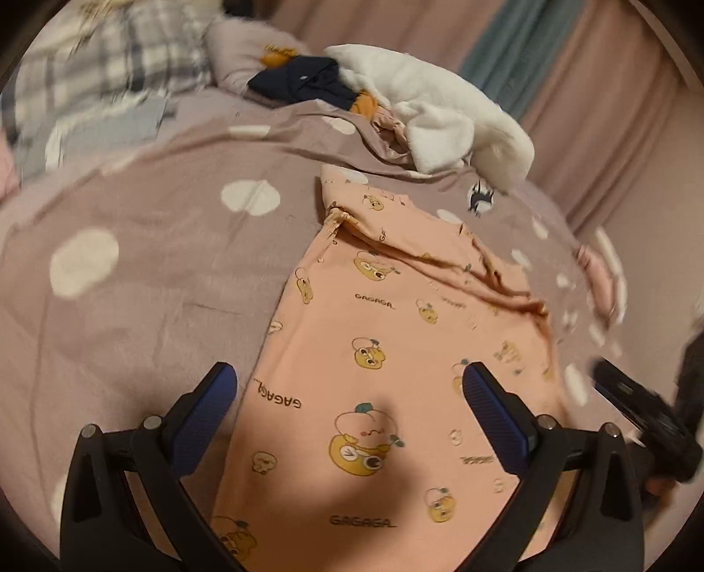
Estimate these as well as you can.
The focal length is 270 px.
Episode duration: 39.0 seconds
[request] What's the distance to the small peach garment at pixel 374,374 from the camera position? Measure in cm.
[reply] 15.6
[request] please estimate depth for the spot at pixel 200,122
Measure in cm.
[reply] 32.2
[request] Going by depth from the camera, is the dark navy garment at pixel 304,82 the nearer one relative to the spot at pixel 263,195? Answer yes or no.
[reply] no
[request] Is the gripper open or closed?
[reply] It is open.
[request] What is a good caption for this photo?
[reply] An open gripper hovers over a peach printed garment laid out on a bed.
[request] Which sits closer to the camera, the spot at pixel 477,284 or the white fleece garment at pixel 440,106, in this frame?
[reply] spot at pixel 477,284
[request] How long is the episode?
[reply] 39.0 seconds
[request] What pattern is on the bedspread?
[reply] It has large pale polka dots on a muted mauve background.
